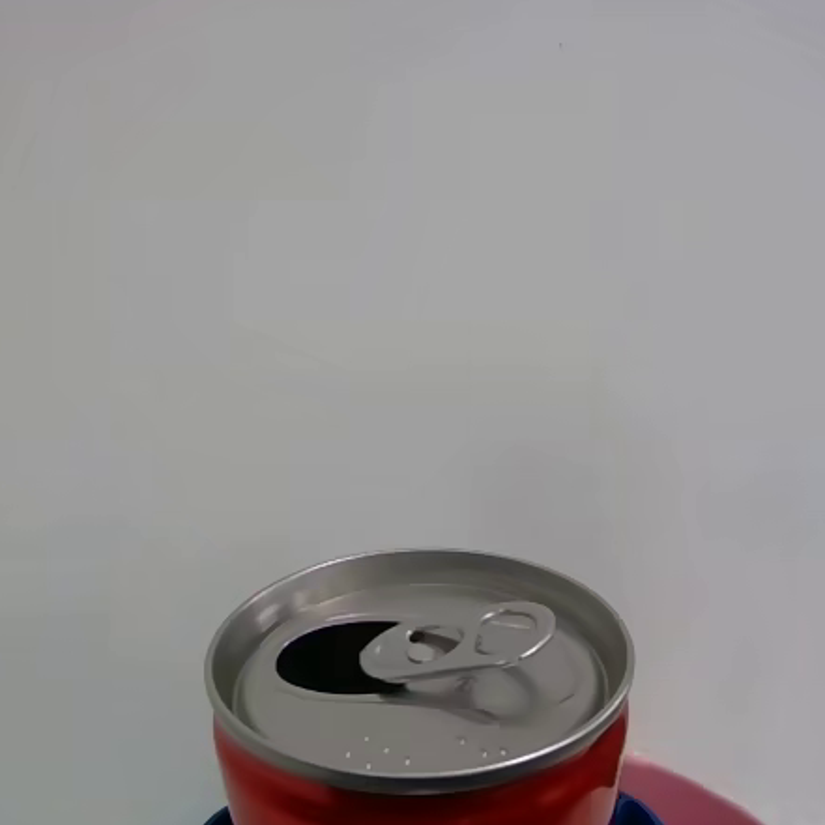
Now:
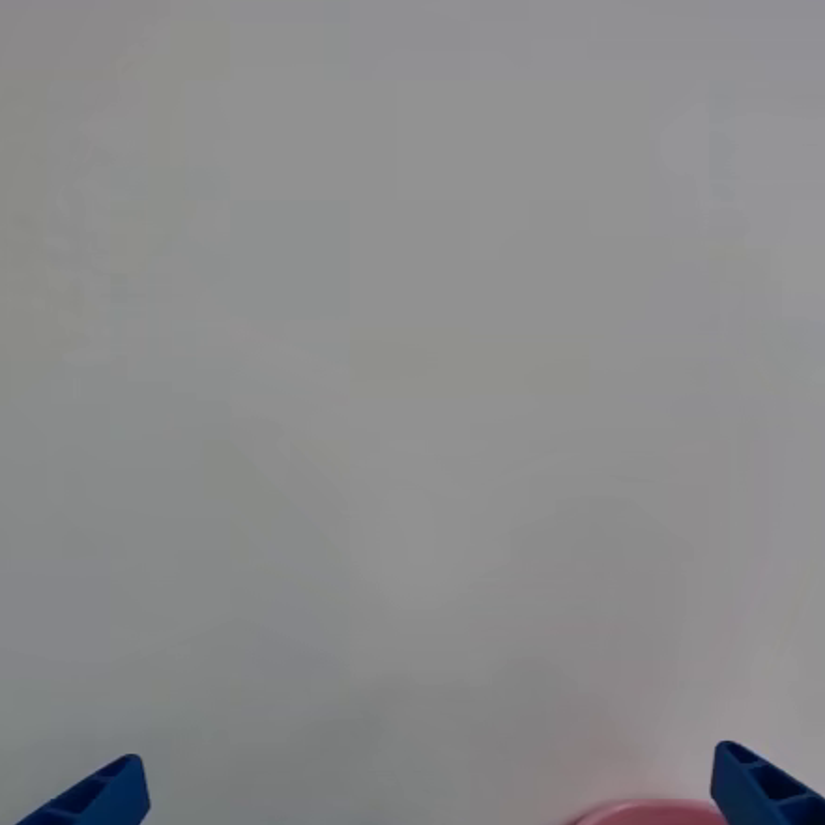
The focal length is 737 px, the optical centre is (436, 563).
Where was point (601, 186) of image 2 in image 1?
[527, 348]
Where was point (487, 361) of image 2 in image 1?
[465, 441]
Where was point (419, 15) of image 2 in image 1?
[428, 277]
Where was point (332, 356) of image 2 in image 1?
[382, 437]
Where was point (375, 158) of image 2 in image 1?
[406, 341]
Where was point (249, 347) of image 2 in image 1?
[343, 431]
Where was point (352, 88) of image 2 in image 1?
[396, 311]
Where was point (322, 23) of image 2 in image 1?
[383, 285]
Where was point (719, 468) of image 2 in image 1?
[621, 513]
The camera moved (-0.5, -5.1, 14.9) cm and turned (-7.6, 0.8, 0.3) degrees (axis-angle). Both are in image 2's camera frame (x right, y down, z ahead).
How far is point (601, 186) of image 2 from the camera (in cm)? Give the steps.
Same point in image 1: (527, 348)
Lens distortion: small
With the camera's turn undone = (527, 348) rotated by (7.6, -0.8, -0.3) degrees = (519, 237)
Shift in x = 519 - 601 = -82 px
Pixels from centre = 519 - 436 = 83 px
Depth = (focal length × move right - pixels from centre × move ahead) / shift = (737 × (-0.5) - 83 × 14.9) / (-82) = (-368.5 - 1236.7) / (-82) = -1605.2 / (-82) = 19.6 cm
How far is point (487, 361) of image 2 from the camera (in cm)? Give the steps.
Same point in image 1: (465, 441)
Lens distortion: small
With the camera's turn undone = (465, 441) rotated by (7.6, -0.8, -0.3) degrees = (455, 338)
Shift in x = 455 - 487 = -32 px
Pixels from centre = 455 - 436 = 19 px
Depth = (focal length × move right - pixels from centre × move ahead) / shift = (737 × (-0.5) - 19 × 14.9) / (-32) = (-368.5 - 283.1) / (-32) = -651.6 / (-32) = 20.4 cm
